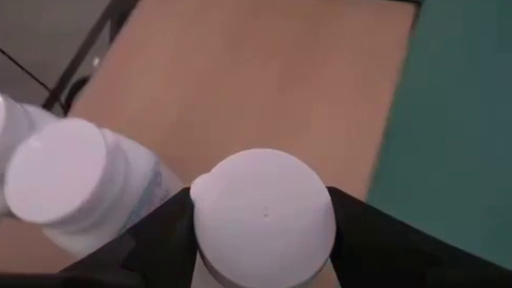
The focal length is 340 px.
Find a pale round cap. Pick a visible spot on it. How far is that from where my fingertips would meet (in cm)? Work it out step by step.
Where the fingertips would meet: at (261, 205), depth ≈ 11.0 cm
Pale round cap: at (60, 158), depth ≈ 11.7 cm
Ahead = object depth - fingertip depth = 11.7 - 11.0 = 0.7 cm
Right of the fingertips ≈ -6.9 cm
Down from the fingertips ≈ -1.5 cm
Straight-line distance = √(ahead² + right² + down²) = √(0.7² + (-6.9)² + (-1.5)²) = 7.1 cm
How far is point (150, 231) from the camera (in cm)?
7.5
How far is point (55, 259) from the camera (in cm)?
18.6
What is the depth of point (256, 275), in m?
0.09
